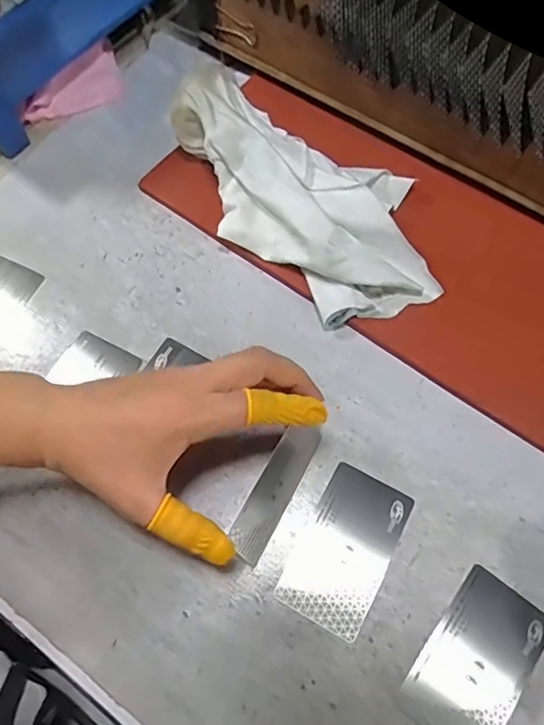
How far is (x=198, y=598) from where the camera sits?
29.4 centimetres

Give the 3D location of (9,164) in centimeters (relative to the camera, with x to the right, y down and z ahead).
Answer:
(-21.7, -16.4, 43.3)

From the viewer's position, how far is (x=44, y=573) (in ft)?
0.976

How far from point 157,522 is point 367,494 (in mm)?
132

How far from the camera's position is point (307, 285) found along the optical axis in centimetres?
36.5

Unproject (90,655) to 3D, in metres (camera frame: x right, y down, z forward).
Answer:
(-0.098, 0.158, 0.283)

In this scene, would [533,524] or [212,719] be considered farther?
[533,524]

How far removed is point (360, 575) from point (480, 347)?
198mm

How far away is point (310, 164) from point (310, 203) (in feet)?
0.115

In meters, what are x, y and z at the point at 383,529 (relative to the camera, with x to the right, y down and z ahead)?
(0.065, 0.099, 0.308)

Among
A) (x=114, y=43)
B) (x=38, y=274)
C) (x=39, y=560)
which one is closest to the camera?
(x=39, y=560)

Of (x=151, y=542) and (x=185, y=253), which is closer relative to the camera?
(x=151, y=542)

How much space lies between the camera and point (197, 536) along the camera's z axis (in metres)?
0.248

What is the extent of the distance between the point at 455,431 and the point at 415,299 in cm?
9.3

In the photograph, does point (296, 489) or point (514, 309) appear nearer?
point (296, 489)

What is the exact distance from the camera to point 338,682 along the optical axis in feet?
0.911

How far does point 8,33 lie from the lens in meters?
0.371

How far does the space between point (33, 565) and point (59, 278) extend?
197mm

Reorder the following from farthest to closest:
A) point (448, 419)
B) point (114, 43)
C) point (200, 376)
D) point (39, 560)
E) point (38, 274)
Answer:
point (114, 43) → point (38, 274) → point (448, 419) → point (39, 560) → point (200, 376)

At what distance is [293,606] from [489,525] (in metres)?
0.124

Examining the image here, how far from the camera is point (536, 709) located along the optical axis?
10.67 inches

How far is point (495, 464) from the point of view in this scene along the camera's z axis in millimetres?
323

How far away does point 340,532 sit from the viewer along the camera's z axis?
0.308 metres
